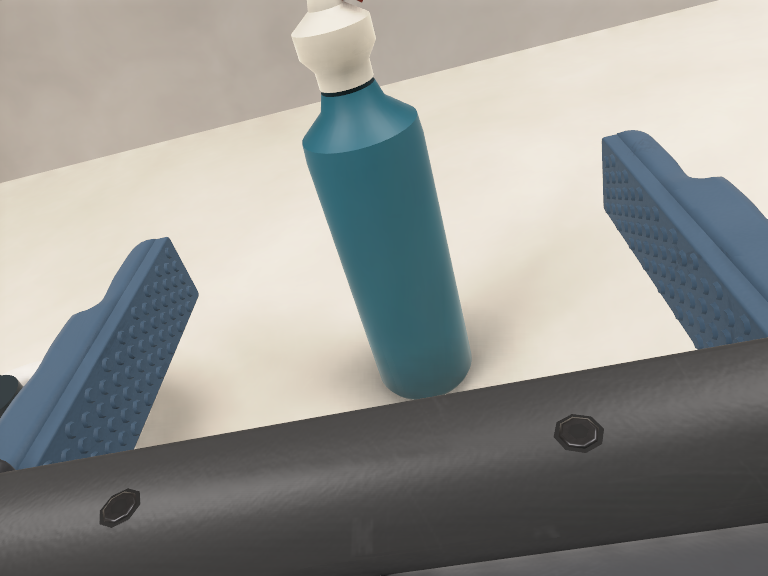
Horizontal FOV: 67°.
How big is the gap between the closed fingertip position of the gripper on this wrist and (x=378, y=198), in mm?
125

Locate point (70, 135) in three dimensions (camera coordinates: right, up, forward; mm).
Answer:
(-1061, 516, 1974)

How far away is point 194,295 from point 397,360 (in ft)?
0.62

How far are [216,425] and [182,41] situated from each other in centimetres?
173.5

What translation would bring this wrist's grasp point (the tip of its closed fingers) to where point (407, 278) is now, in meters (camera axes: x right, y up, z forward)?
(0.012, -0.012, 0.150)

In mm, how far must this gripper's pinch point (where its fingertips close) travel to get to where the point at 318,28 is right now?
133

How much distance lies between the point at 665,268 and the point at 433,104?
0.70 metres

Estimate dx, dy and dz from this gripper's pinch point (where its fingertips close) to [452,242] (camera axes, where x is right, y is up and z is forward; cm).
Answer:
(5.8, 2.1, 33.8)

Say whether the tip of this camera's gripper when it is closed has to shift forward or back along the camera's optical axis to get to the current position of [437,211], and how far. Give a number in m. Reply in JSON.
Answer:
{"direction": "forward", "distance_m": 0.149}

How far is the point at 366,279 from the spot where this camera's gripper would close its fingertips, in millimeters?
154

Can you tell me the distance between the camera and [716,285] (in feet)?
0.30

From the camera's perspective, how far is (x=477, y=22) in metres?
1.78

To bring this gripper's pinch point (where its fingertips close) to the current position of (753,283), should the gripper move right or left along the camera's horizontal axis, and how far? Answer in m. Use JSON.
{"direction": "right", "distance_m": 0.055}

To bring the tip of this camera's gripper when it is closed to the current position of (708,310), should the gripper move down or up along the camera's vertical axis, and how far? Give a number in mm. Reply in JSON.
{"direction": "down", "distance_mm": 21}

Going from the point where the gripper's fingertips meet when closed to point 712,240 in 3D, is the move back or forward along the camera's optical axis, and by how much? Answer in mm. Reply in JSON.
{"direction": "back", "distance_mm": 54}

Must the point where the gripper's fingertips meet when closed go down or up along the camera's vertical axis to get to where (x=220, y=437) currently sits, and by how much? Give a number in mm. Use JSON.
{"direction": "down", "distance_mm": 35}

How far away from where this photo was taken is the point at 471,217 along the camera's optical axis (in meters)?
0.52

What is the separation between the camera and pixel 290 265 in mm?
525

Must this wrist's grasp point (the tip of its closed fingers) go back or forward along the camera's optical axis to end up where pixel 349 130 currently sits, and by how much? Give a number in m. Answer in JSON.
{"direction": "forward", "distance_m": 0.112}

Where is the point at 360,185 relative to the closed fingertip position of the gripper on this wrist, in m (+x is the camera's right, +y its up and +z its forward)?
(-0.011, 0.030, 0.118)
